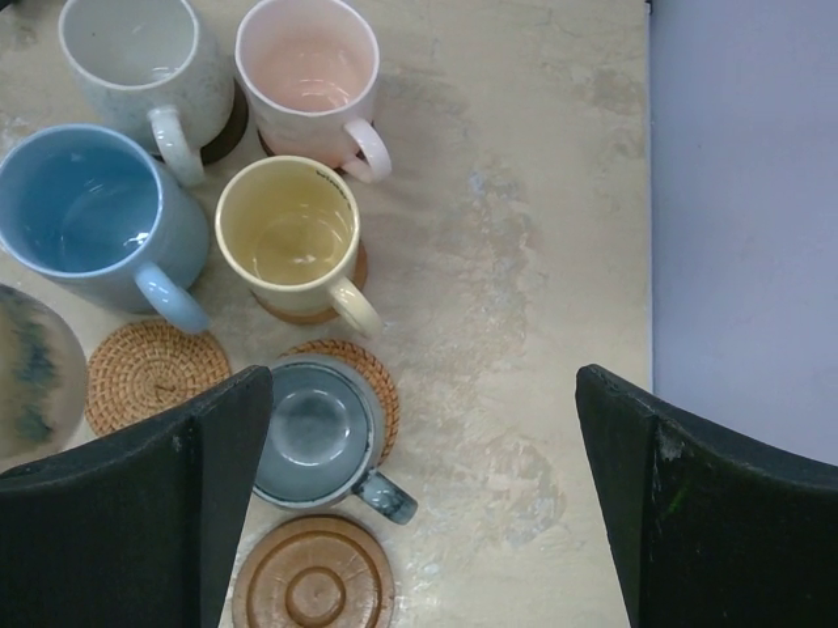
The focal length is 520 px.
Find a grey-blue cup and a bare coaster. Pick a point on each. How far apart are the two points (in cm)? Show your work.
Grey-blue cup: pixel (324, 444), depth ≈ 36.2 cm
Bare coaster: pixel (318, 572), depth ≈ 35.6 cm
Difference in the image plane ≈ 8.9 cm
Depth difference = 36.2 - 35.6 = 0.6 cm
Total distance = sqrt(difference in the image plane^2 + depth difference^2) = sqrt(8.9^2 + 0.6^2) = 8.9 cm
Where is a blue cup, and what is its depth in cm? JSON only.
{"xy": [94, 215], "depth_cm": 35.8}
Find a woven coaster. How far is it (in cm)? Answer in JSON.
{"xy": [149, 366], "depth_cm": 35.9}
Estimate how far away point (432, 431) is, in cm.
39.0
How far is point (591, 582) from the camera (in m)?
0.392
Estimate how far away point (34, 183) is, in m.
0.305
